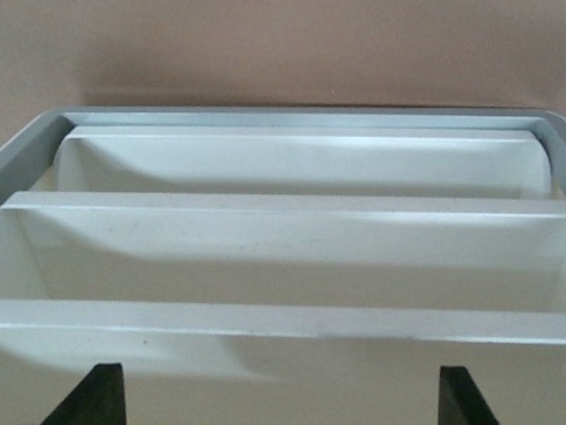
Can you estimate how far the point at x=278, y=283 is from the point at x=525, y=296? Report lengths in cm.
It comes to 11.0 cm.

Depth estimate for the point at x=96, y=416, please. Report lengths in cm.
13.5 cm from the camera.

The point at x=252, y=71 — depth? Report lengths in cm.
I'd say 28.5 cm.

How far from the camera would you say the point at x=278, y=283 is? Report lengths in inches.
The depth is 9.6 in.

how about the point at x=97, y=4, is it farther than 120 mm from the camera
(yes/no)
Yes.

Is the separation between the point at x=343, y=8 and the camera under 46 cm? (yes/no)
Yes.

